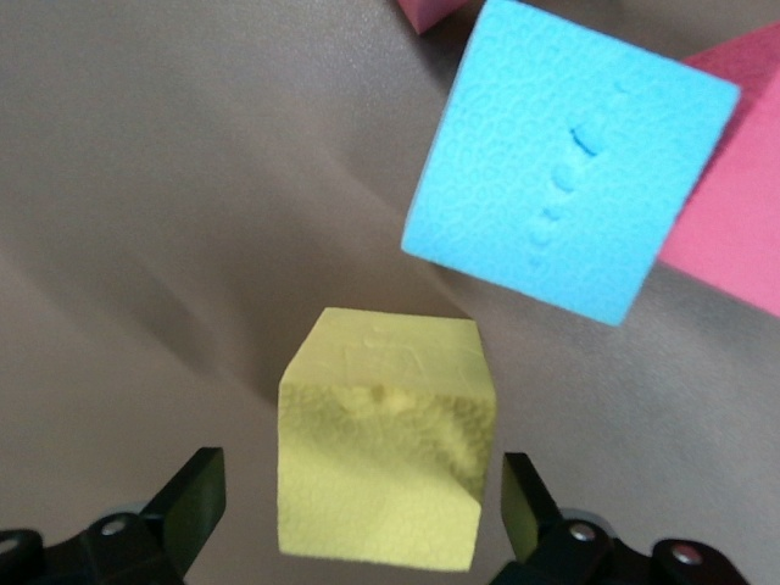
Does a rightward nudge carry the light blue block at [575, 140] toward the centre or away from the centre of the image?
Away from the centre.
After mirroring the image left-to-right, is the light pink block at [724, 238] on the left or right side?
Left.
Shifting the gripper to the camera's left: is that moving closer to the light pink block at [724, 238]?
No.
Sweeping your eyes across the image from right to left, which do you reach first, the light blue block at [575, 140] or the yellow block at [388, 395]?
The light blue block.
